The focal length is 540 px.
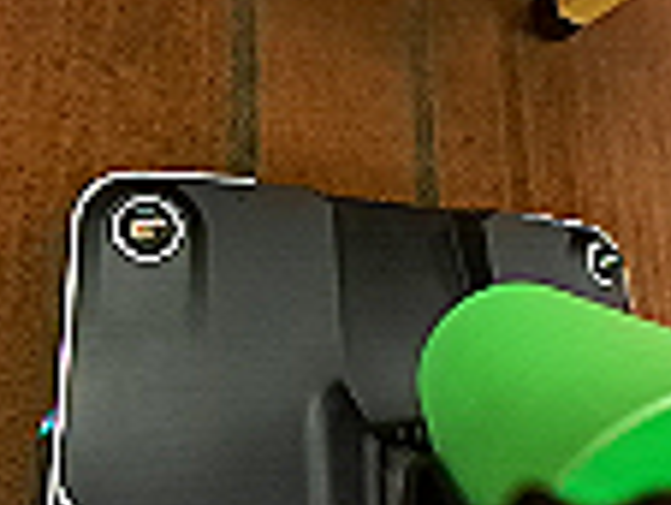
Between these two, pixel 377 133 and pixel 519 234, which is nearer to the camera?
pixel 519 234

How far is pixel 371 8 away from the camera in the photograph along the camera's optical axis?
3.073 feet

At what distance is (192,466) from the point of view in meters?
0.442

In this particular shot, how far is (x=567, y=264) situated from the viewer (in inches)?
26.75

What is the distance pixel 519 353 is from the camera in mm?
139

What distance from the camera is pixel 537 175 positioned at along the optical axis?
1016 mm

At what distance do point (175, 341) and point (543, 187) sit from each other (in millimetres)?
792

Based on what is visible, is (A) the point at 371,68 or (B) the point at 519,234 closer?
(B) the point at 519,234

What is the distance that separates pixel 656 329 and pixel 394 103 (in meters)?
0.846

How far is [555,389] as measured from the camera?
12.0 centimetres

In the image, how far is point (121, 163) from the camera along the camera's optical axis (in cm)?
75.9

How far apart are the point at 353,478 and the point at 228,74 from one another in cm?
61.8

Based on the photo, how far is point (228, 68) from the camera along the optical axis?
0.825 metres

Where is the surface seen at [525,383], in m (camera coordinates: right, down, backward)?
(0.046, 0.032, -0.129)

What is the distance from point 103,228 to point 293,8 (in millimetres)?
579

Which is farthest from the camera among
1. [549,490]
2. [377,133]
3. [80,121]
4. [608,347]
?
[377,133]

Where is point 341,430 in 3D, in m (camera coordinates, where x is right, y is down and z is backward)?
(0.005, 0.153, -0.464)

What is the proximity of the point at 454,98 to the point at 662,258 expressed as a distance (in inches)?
20.85

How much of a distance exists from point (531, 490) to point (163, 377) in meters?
0.411

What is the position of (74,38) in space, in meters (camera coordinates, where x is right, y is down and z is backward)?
(-0.354, -0.291, -0.744)

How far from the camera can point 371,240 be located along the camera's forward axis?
22.22 inches

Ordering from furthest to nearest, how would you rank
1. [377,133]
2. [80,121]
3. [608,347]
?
[377,133], [80,121], [608,347]

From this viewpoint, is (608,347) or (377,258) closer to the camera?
(608,347)
